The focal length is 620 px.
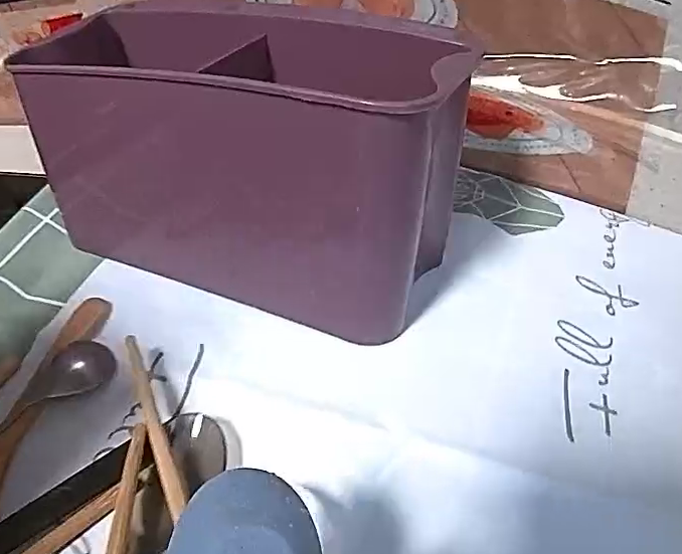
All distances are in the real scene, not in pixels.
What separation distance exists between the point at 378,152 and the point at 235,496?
4.42 inches

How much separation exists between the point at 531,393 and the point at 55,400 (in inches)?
7.35

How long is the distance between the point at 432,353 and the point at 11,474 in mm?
169

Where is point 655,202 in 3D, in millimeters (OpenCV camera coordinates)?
(173, -49, 311)

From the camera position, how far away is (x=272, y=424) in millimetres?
216

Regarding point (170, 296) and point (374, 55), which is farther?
point (170, 296)

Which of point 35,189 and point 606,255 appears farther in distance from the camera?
point 35,189

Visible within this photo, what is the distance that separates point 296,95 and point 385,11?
0.537 feet

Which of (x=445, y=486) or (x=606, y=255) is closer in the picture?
(x=445, y=486)

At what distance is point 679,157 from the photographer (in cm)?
29.2

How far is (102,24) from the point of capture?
11.01 inches

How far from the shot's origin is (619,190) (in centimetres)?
31.6

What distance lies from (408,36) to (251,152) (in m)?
0.08

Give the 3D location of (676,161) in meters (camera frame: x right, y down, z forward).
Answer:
(0.178, -0.070, 0.294)

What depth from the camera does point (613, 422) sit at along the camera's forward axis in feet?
0.72

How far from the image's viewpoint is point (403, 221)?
208 mm

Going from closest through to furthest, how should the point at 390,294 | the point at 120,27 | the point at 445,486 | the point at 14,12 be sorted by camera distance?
1. the point at 445,486
2. the point at 390,294
3. the point at 120,27
4. the point at 14,12

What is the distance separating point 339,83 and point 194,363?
0.431ft

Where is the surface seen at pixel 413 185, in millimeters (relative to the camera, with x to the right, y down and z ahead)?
(24, -30, 201)

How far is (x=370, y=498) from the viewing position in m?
0.19

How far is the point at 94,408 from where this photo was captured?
0.22m

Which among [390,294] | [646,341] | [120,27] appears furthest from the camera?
[120,27]

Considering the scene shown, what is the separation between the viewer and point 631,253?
29.7 cm
